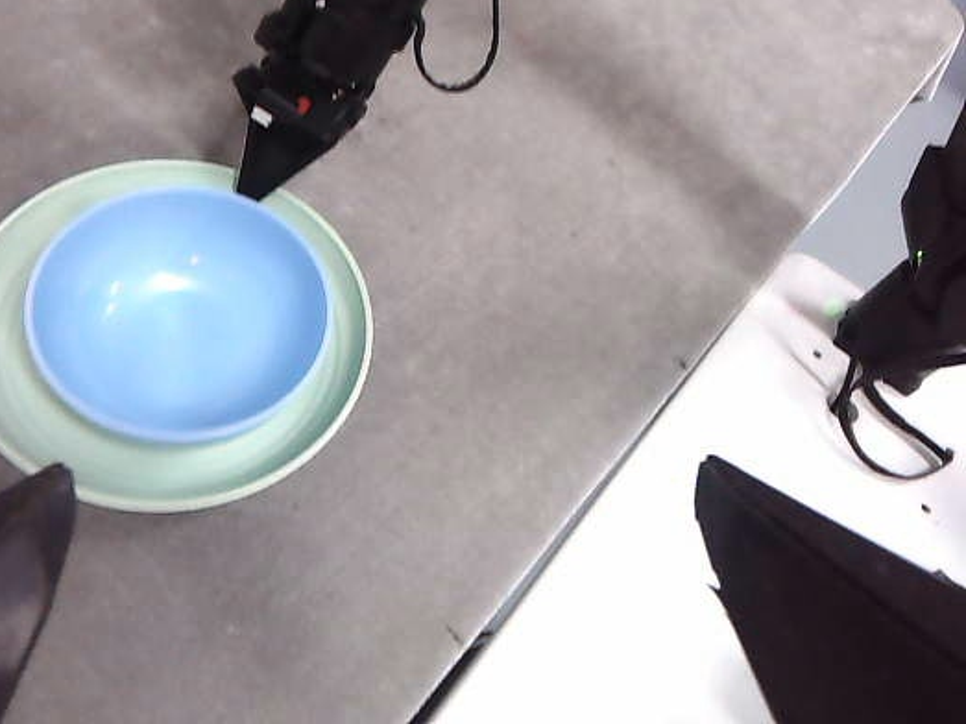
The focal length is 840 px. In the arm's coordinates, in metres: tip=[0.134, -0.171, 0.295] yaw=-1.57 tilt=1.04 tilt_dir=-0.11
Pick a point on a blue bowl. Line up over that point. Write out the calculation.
Blue bowl: at (176, 316)
Going straight down, the gripper lands: below the picture
Gap right in the picture ≈ -0.065 m
Gap up in the picture ≈ 0.201 m
Picture right, in the arm's axes = (cos(yaw), sin(yaw)) = (cos(-1.57), sin(-1.57)) = (0.001, -1.000)
Picture up, in the arm's axes = (-sin(yaw), cos(yaw)) = (1.000, 0.001)
Move = gap right × picture right + gap up × picture up = -0.065 × (0.001, -1.000) + 0.201 × (1.000, 0.001) = (0.201, 0.065) m
New position = tip + move = (0.134, -0.171) + (0.201, 0.065) = (0.335, -0.106) m
Length of the move = √(0.201² + 0.065²) = 0.211 m
Lined up before the move (within 0.02 m)? 0.211 ≥ 0.02, so no
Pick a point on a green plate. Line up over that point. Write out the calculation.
Green plate: at (130, 475)
Going straight down, the gripper lands: below the picture
Gap right in the picture ≈ -0.071 m
Gap up in the picture ≈ 0.111 m
Picture right, in the arm's axes = (cos(yaw), sin(yaw)) = (cos(-1.57), sin(-1.57)) = (0.001, -1.000)
Picture up, in the arm's axes = (-sin(yaw), cos(yaw)) = (1.000, 0.001)
Move = gap right × picture right + gap up × picture up = -0.071 × (0.001, -1.000) + 0.111 × (1.000, 0.001) = (0.111, 0.071) m
New position = tip + move = (0.134, -0.171) + (0.111, 0.071) = (0.245, -0.100) m
Length of the move = √(0.111² + 0.071²) = 0.132 m
Lined up before the move (within 0.02 m)? 0.132 ≥ 0.02, so no
